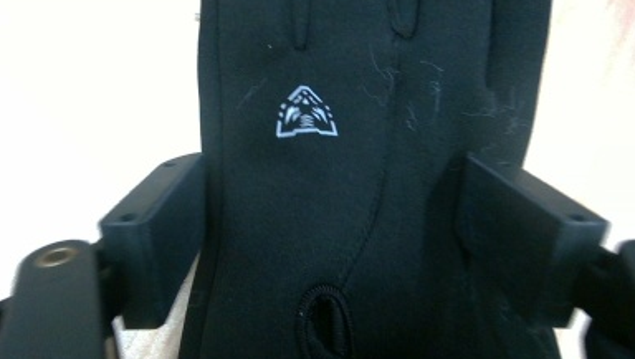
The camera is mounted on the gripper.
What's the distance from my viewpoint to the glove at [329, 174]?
4.0 in
